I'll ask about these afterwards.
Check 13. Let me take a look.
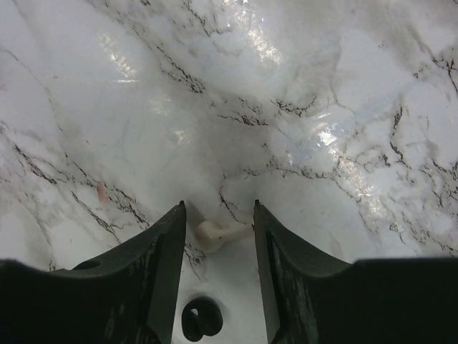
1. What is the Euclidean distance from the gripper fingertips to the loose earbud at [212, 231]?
About 1.7 cm.
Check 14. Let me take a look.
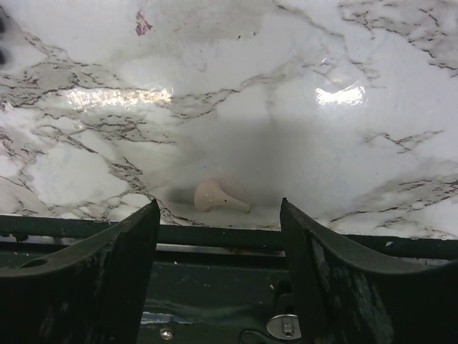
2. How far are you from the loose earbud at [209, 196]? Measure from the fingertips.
About 1.3 cm.
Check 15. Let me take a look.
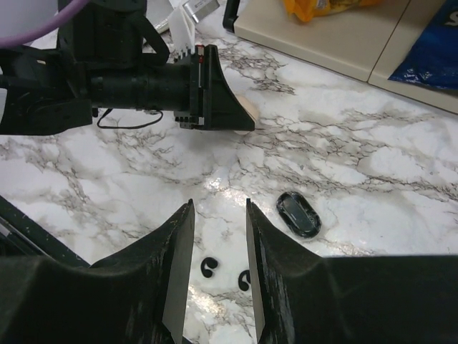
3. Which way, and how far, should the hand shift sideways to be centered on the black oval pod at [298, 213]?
Right: 9.3 cm.
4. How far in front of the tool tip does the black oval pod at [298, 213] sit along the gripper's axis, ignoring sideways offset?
About 10.8 cm.
